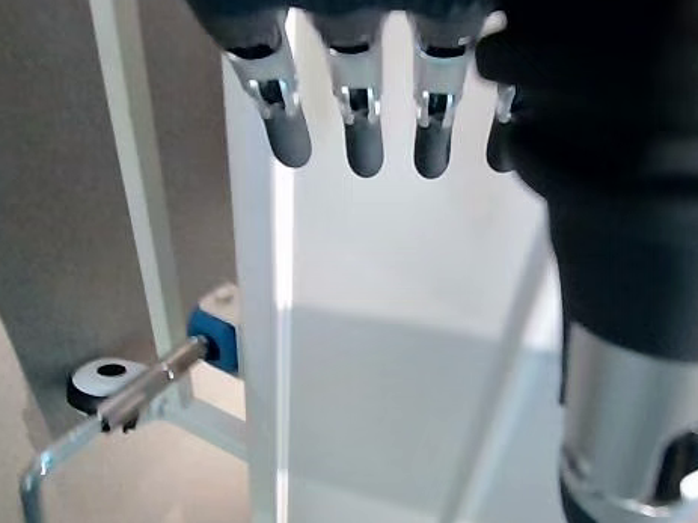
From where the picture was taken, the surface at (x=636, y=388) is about 5.9cm away.
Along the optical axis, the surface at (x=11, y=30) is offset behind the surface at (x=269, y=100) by 39.0cm.
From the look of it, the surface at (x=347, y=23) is 12.4cm from the camera.
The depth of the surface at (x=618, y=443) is 6.5cm.
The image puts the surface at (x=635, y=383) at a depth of 5.9cm.
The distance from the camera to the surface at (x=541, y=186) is 6.1cm.
